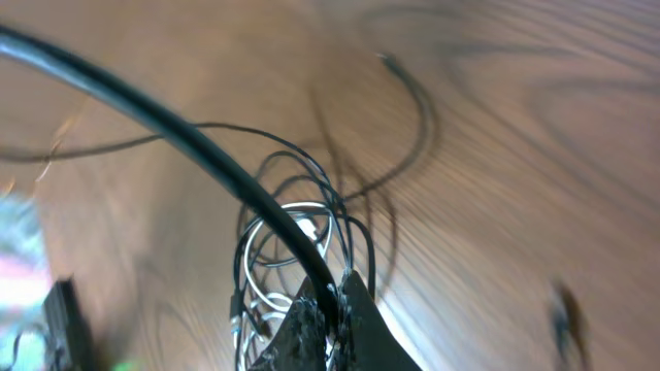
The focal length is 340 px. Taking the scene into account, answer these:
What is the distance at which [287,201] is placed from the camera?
1.259ft

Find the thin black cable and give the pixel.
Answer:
(206, 147)

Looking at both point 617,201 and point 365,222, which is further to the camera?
point 365,222

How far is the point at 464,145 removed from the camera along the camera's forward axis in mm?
291

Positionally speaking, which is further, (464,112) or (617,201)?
(464,112)

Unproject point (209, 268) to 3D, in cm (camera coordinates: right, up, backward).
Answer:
(-15.0, -10.8, -42.7)

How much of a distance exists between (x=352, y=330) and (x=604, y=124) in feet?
0.887

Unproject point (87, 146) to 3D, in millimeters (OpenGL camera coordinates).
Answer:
(-515, 79, -712)

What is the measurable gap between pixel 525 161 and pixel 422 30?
168 millimetres

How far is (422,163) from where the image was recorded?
0.309 metres

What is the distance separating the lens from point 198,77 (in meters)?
0.539

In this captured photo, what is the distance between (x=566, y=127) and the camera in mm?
253

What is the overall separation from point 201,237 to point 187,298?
3.17 inches

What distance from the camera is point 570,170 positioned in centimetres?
24.6

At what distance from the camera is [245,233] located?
0.378 m

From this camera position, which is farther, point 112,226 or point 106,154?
point 106,154

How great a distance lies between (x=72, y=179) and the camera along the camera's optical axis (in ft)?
2.340

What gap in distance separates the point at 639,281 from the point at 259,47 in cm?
47.0
